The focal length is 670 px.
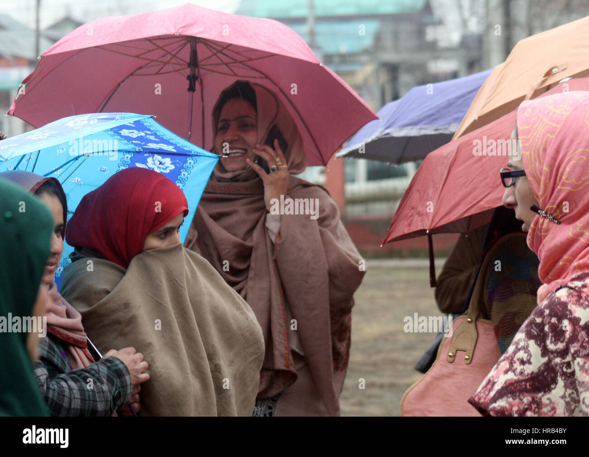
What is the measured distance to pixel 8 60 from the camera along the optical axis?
1912cm

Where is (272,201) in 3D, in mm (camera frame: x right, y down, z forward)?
(-96, -118, 2967)

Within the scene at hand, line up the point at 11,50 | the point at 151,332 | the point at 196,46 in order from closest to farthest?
the point at 151,332
the point at 196,46
the point at 11,50

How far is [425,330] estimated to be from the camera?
8.59m

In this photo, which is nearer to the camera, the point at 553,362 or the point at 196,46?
the point at 553,362

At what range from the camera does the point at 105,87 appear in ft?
10.5

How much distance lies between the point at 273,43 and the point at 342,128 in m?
0.73

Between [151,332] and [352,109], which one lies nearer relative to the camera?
[151,332]

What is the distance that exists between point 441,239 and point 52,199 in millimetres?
12865

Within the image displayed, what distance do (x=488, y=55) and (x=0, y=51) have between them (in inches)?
535

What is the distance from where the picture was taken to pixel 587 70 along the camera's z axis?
239 centimetres

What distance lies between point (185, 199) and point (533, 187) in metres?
1.18

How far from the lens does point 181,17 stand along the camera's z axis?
2.56 meters

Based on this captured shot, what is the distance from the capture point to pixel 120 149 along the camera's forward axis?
2.33 metres

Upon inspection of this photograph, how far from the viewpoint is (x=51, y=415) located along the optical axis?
5.67 feet

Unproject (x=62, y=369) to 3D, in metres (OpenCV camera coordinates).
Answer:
(-0.64, 0.39, 1.84)

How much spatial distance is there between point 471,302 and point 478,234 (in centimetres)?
96

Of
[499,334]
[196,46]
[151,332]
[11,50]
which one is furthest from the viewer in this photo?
[11,50]

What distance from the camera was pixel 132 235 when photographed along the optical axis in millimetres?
2189

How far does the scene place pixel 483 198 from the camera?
237cm

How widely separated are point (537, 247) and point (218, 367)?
1.11 metres

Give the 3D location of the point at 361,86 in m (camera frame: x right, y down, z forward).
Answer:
(1.99, -4.23, 19.88)

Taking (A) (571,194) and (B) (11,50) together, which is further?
(B) (11,50)
